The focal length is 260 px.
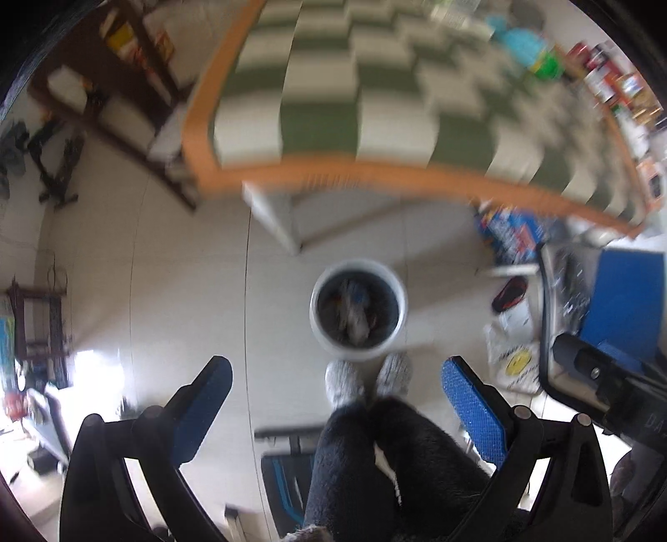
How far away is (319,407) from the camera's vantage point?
86.1 cm

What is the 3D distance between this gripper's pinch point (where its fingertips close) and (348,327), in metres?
0.61

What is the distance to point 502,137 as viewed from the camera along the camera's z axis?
20.7 centimetres

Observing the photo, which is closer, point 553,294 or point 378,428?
point 553,294

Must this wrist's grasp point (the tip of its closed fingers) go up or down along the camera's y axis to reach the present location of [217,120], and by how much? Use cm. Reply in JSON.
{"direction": "up", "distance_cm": 19.5}

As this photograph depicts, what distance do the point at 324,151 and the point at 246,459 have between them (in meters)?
1.10

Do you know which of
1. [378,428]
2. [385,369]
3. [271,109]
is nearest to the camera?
[271,109]

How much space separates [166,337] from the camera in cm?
86.0

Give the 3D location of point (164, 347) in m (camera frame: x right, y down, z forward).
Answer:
(-0.709, 0.263, 0.856)

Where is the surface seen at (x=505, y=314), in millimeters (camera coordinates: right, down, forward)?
(709, 133, 908)

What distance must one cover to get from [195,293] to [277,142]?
84.8cm

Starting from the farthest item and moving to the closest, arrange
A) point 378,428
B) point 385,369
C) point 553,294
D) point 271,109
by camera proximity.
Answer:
point 385,369 > point 378,428 > point 553,294 > point 271,109

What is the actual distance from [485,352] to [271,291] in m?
0.88

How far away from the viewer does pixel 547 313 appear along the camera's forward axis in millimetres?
506

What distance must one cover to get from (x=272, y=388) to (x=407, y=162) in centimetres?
86.5

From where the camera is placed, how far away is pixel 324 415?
0.86 metres

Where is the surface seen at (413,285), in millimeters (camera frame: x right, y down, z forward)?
(282, 9, 917)

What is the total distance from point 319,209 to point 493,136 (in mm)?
773

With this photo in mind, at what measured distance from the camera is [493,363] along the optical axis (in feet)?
2.72

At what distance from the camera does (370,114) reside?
0.20 meters

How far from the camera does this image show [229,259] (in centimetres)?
90.3

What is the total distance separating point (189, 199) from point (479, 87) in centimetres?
98.7

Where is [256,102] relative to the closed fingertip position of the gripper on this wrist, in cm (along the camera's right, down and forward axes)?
(-7.9, -21.3, 6.8)

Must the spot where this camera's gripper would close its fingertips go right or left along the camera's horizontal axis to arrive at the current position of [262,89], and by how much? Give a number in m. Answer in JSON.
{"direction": "left", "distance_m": 0.077}

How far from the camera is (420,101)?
20.5 centimetres

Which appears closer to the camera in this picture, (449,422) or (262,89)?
(262,89)
